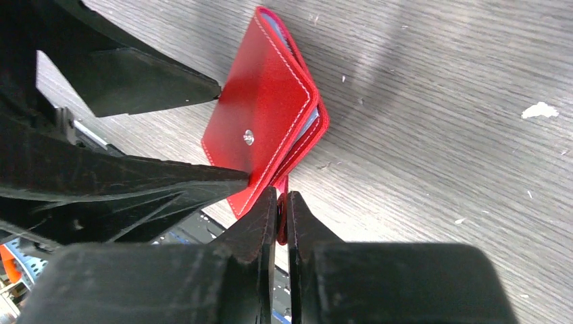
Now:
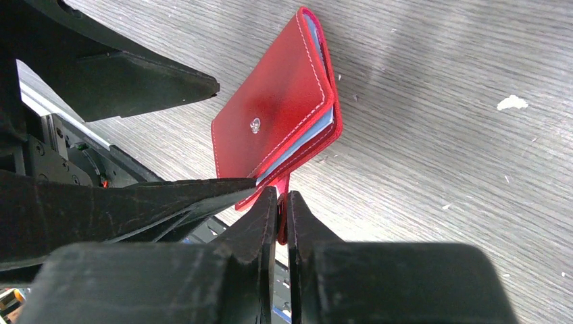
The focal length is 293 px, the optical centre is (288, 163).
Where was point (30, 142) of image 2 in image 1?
moved
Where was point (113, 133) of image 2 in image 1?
[110, 132]
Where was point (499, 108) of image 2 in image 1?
[524, 116]
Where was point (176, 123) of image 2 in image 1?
[171, 124]
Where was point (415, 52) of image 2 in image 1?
[428, 53]
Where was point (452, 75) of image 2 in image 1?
[470, 78]
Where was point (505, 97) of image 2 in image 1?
[532, 104]
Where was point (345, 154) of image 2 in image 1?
[349, 161]
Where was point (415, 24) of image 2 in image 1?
[430, 20]
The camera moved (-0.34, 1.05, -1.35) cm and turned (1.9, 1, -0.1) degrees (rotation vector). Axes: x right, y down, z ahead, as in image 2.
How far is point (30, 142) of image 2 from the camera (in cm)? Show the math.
In image 1: it moved, so can't triangulate
Depth by eye ≈ 11.2 cm
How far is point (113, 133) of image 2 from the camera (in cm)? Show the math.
In image 1: (110, 132)
Lens distortion: small
Without the rotation = (110, 132) rotated by (-1.9, -1, 0.1) degrees = (104, 141)
Parallax in x = 104 − 113 = -9 px, too small to triangulate
Depth by eye ≈ 33.6 cm
